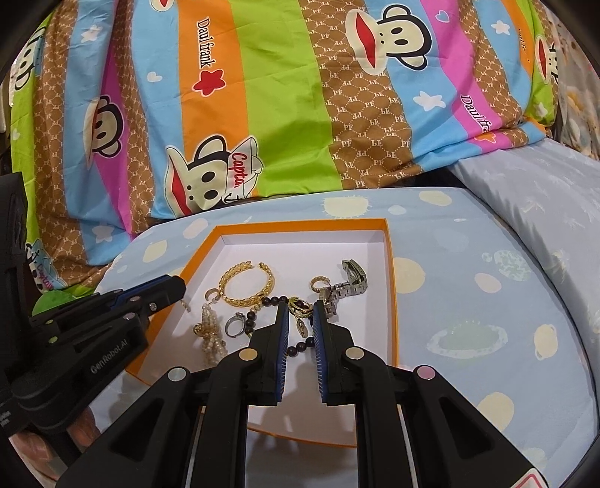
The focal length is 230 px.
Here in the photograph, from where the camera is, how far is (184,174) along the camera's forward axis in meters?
0.387

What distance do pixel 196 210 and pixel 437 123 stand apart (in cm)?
49.1

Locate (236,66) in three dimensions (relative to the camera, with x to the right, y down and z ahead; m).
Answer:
(-0.132, -0.377, 0.344)

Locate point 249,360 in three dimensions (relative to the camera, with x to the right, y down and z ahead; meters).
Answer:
(-0.018, 0.037, 0.073)

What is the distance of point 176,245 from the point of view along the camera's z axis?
0.328 meters

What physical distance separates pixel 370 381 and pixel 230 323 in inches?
6.65

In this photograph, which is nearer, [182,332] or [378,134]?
[182,332]

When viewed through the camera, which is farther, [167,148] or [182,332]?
[167,148]

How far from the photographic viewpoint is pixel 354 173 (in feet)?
1.206

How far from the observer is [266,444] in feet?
0.381

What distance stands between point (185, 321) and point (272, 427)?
0.139 meters

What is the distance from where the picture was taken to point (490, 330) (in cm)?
13.7

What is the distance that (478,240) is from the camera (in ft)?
0.705

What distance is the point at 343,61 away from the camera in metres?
0.327

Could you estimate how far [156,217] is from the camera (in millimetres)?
427

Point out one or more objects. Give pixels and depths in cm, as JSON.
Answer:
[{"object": "gold earring", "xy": [299, 308], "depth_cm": 20.0}]

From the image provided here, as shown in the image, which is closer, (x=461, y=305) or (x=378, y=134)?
(x=461, y=305)

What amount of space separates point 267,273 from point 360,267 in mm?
95
